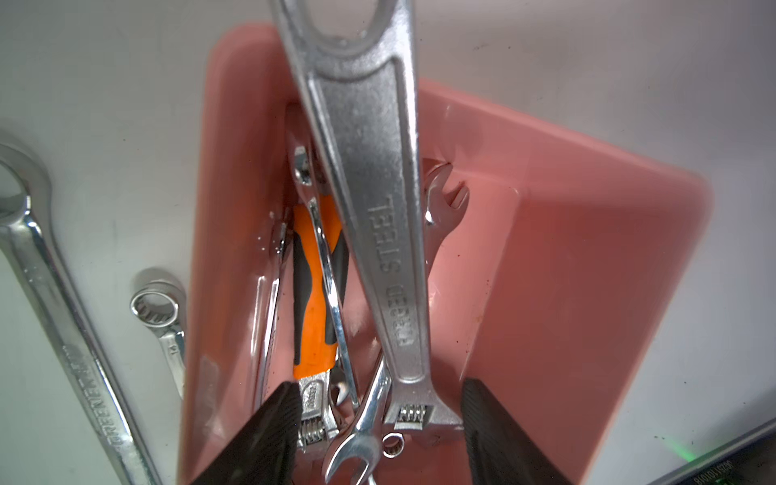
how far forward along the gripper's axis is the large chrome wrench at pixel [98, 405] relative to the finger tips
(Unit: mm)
36 mm
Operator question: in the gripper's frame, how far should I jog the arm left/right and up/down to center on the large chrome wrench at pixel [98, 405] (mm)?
left: 163 mm and down: 61 mm
